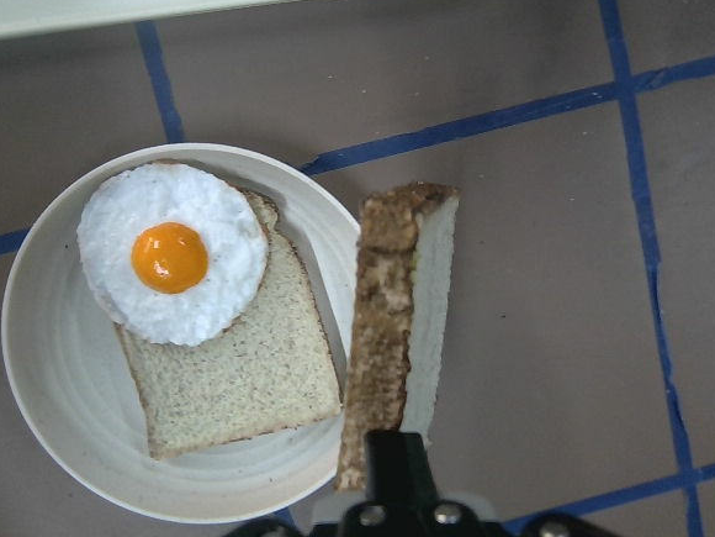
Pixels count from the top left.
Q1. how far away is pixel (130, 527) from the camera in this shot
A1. I'd estimate 332 mm.

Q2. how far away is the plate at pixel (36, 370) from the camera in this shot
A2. I'd estimate 295 mm.

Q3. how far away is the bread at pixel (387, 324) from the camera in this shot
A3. I'd estimate 155 mm.

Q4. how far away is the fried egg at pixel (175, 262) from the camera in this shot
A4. I'd estimate 277 mm.

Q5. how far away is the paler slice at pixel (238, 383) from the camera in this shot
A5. I'd estimate 305 mm.

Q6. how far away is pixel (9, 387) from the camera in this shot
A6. I'd estimate 314 mm.

